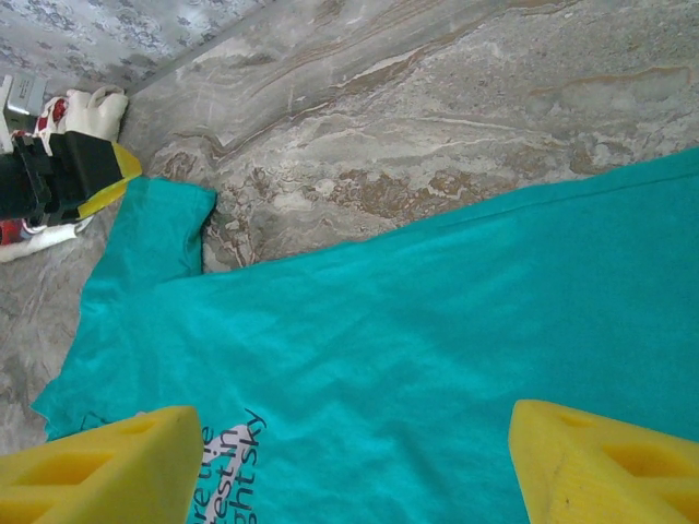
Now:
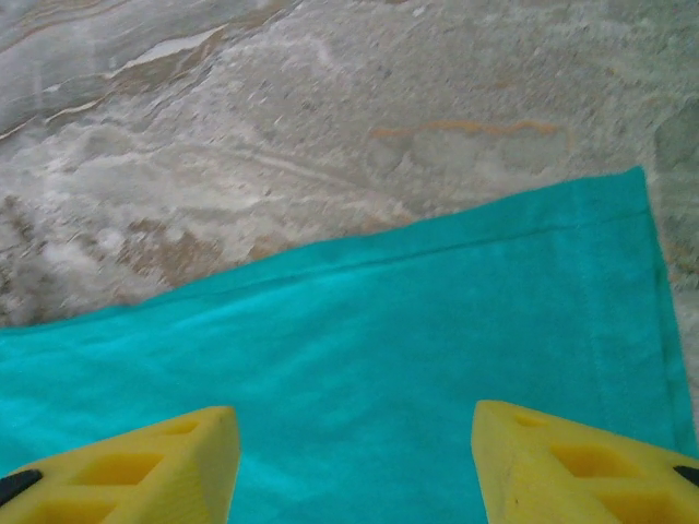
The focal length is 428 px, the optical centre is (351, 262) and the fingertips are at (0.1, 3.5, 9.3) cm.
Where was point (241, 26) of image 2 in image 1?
[438, 43]
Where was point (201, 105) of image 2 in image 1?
[404, 93]
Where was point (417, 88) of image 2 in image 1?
[566, 61]
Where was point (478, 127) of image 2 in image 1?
[614, 78]
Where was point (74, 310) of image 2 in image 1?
[288, 237]
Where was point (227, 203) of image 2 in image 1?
[416, 151]
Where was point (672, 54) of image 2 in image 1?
out of view
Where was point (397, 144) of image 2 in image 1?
[549, 97]
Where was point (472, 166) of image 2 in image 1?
[608, 103]
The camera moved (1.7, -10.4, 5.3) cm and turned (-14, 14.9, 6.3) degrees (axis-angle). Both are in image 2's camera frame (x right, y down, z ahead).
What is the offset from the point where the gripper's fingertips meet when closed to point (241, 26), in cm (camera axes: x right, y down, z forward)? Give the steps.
Same point in image 1: (438, 43)
Lens distortion: small
Without the rotation = (438, 43) rotated by (14, -14.9, -6.3) degrees = (296, -111)
Disparity in y = -111 - 26 = -137 px
Pixels from centre = -111 - 262 = -373 px
Depth = (focal length * move down - pixels from centre * move ahead) / disparity = (428 * (-10.4) - (-373) * 5.3) / (-137) = (-4451.2 - (-1976.9)) / (-137) = -2474.3 / (-137) = 18.1 cm
Right of the camera = (x - centre x) * depth / focal length = (241 - 351) * 18.1 / 428 = -4.7 cm
Down from the camera = (y - centre y) * depth / focal length = (26 - 262) * 18.1 / 428 = -10.0 cm
Offset = (right, down, depth) - fingertips = (-4.7, -10.0, 18.1) - (0.1, 3.5, 9.3) = (-4.8, -13.5, 8.8) cm
Between the fingers? no
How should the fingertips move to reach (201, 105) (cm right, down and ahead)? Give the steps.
Same point in image 1: (404, 93)
Lens distortion: small
Without the rotation = (404, 93) rotated by (14, -14.9, -6.3) degrees = (263, -45)
Disparity in y = -45 - 105 = -150 px
Pixels from centre = -45 - 262 = -307 px
Depth = (focal length * move down - pixels from centre * move ahead) / disparity = (428 * (-10.4) - (-307) * 5.3) / (-150) = (-4451.2 - (-1627.1)) / (-150) = -2824.1 / (-150) = 18.8 cm
Right of the camera = (x - centre x) * depth / focal length = (201 - 351) * 18.8 / 428 = -6.6 cm
Down from the camera = (y - centre y) * depth / focal length = (105 - 262) * 18.8 / 428 = -6.9 cm
Offset = (right, down, depth) - fingertips = (-6.6, -6.9, 18.8) - (0.1, 3.5, 9.3) = (-6.7, -10.4, 9.5) cm
Between the fingers? no
